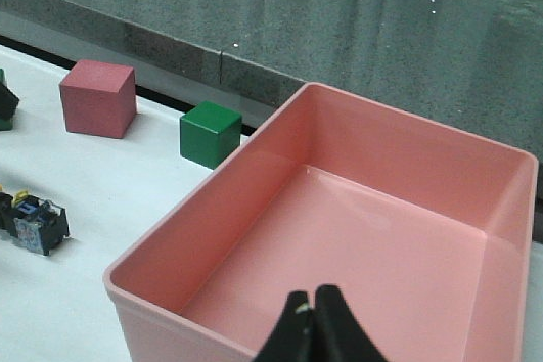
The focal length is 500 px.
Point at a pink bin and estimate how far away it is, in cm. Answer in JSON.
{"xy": [414, 161], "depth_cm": 52.5}
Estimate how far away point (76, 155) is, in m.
0.535
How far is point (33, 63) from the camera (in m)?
0.665
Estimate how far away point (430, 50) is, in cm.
68.2
